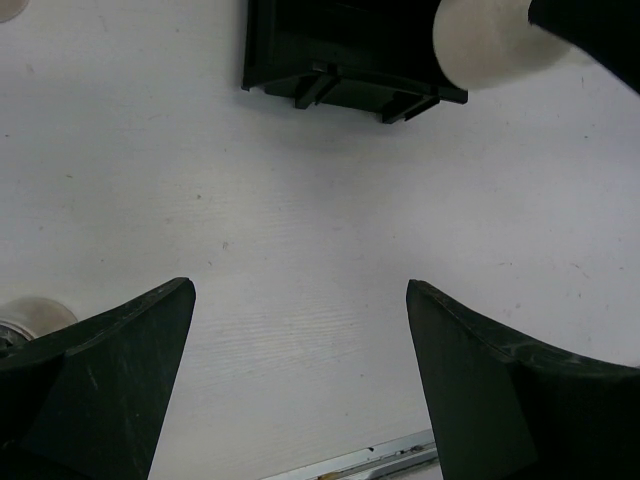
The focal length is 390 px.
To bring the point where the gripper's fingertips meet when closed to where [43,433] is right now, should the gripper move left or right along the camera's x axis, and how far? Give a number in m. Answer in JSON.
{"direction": "left", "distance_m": 0.043}

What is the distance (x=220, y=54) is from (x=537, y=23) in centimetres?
24.7

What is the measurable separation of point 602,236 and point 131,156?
54.4cm

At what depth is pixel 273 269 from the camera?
0.344m

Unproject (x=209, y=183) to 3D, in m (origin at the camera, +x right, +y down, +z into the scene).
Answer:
(-0.086, -0.050, 0.327)

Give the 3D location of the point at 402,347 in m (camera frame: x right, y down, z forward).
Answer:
(0.089, 0.102, 0.386)

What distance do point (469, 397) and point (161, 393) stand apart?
9.0 cm

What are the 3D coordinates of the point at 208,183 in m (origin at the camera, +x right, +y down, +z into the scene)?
(-0.087, -0.050, 0.327)

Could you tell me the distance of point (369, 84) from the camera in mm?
297

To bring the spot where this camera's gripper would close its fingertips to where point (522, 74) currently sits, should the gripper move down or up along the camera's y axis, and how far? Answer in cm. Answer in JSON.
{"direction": "up", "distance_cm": 11.1}

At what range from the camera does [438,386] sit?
113mm

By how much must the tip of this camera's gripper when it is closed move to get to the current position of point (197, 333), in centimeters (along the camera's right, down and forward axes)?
(-8.9, 5.7, 17.1)

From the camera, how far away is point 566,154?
0.473 m

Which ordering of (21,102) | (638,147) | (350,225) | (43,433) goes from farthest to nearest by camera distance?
1. (638,147)
2. (350,225)
3. (21,102)
4. (43,433)

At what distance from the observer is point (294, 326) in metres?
0.349

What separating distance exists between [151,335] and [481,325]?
9.1cm

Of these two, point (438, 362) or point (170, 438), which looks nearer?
point (438, 362)

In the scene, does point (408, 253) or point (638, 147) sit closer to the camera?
point (408, 253)

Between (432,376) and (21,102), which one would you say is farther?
(21,102)

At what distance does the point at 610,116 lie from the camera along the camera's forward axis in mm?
502

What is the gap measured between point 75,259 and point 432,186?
32.9cm

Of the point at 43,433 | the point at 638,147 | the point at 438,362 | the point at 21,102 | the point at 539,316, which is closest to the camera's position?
the point at 43,433

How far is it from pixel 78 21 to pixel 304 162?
206 mm

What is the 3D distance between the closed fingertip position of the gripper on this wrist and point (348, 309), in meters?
0.226

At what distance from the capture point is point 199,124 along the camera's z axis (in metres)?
0.326

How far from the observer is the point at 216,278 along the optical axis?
327mm

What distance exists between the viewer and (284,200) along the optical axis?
34.9 cm
